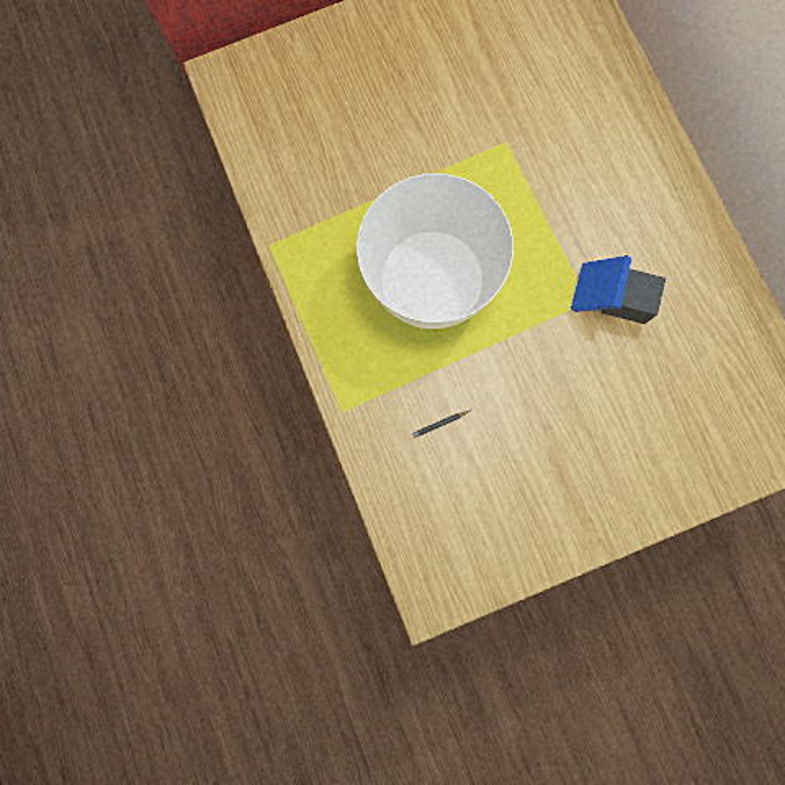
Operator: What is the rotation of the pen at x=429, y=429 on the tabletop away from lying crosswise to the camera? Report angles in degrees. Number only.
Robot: 24
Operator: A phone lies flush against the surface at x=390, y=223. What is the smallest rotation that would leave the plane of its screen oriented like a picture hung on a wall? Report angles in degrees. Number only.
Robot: 12
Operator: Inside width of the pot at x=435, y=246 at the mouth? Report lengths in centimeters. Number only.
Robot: 18.7
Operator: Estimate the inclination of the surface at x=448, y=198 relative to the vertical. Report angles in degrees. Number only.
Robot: 10
